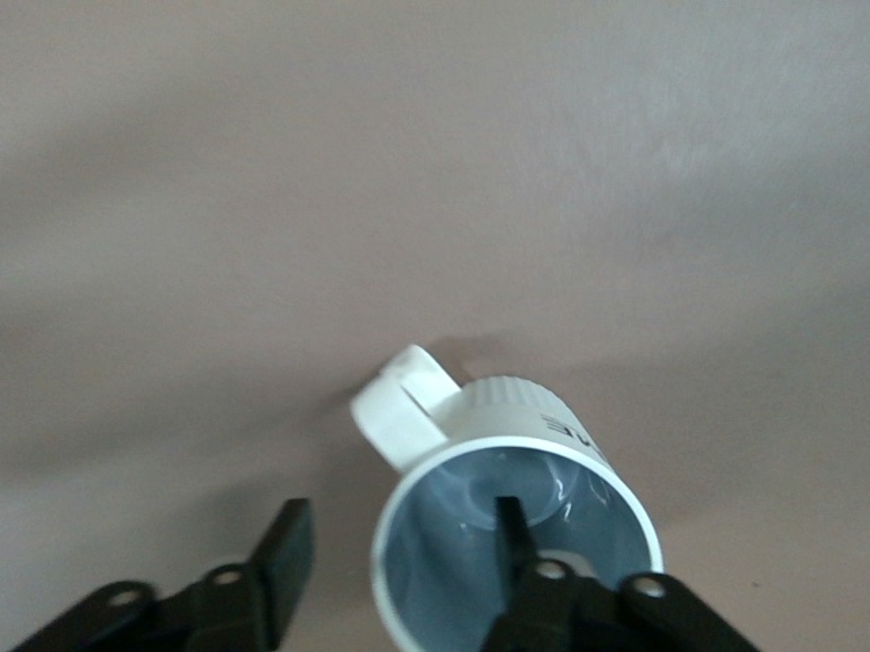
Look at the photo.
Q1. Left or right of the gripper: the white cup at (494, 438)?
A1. right

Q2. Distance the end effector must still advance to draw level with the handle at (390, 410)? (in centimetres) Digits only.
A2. 1.5

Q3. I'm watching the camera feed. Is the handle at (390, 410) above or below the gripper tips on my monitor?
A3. above

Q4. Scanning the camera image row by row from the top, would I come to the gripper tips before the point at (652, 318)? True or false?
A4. false

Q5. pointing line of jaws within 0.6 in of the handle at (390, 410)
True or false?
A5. false

